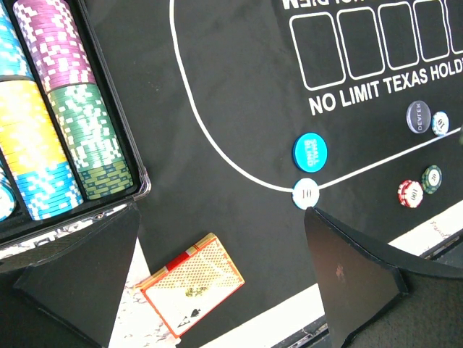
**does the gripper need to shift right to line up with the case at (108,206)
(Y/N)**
N

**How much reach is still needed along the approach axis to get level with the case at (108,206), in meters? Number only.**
0.057

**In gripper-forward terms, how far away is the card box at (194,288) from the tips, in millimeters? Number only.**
18

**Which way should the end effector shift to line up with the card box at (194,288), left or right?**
left

